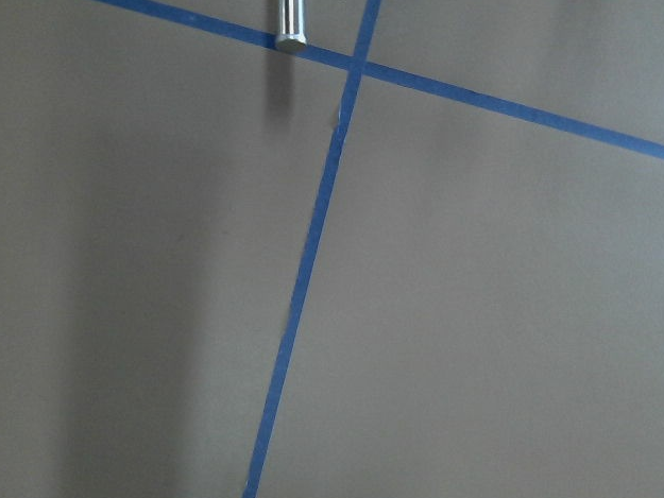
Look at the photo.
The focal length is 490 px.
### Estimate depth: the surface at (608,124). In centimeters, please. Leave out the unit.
37.3

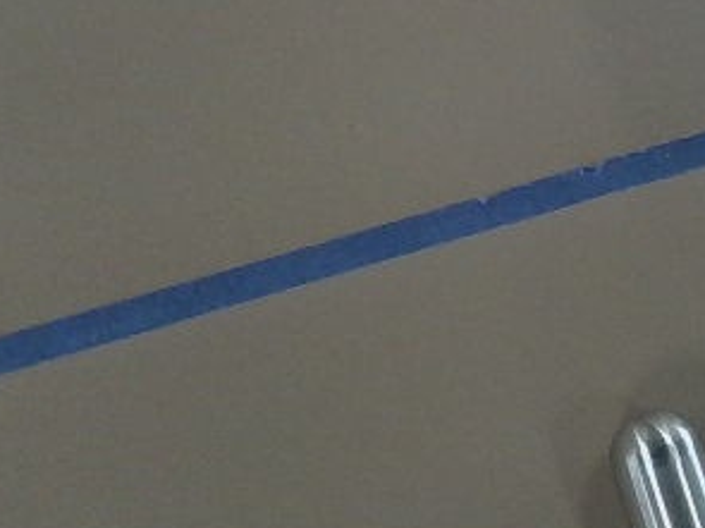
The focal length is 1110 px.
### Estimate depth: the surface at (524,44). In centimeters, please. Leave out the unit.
30.8

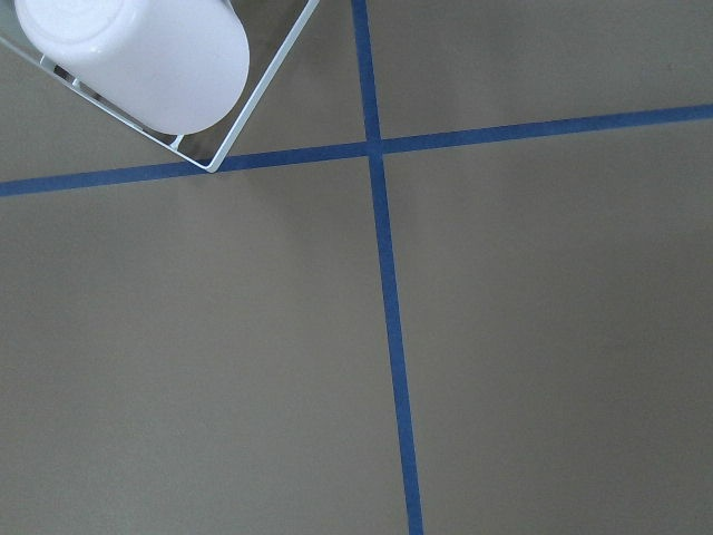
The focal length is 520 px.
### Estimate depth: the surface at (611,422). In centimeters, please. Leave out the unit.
35.4

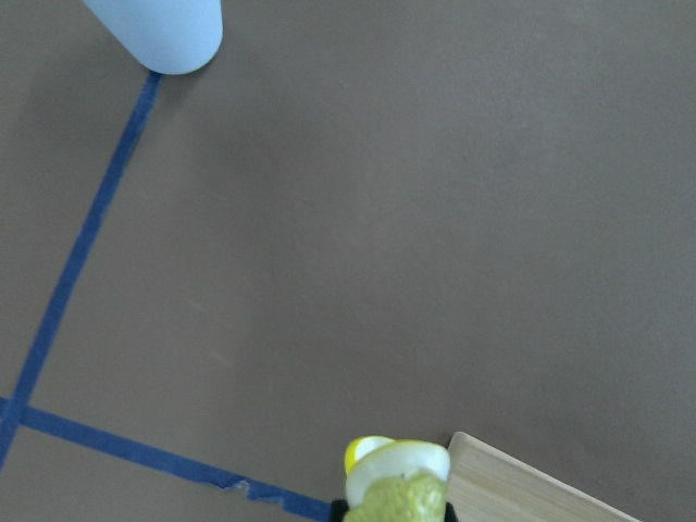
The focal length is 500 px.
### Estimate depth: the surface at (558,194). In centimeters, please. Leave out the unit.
30.0

